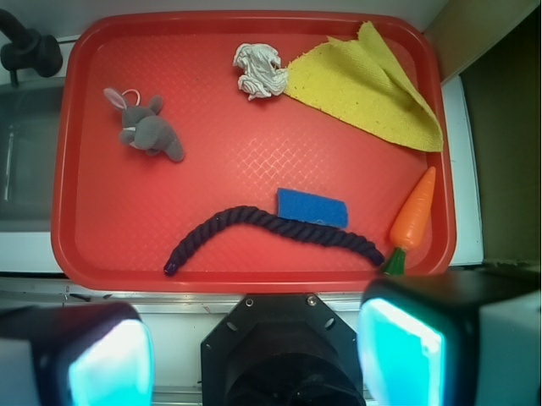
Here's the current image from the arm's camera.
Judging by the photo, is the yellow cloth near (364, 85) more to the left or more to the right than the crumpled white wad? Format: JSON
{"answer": "right"}
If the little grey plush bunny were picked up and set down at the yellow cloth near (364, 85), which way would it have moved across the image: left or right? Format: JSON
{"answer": "right"}
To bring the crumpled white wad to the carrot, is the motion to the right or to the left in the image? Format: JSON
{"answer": "right"}
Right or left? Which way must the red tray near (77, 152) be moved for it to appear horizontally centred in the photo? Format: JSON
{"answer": "right"}
